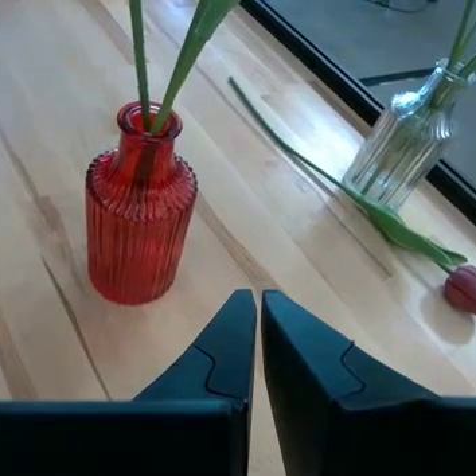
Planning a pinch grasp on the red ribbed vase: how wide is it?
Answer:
0.056 metres
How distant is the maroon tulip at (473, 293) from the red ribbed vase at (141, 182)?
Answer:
0.259 metres
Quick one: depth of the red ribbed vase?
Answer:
0.215 metres
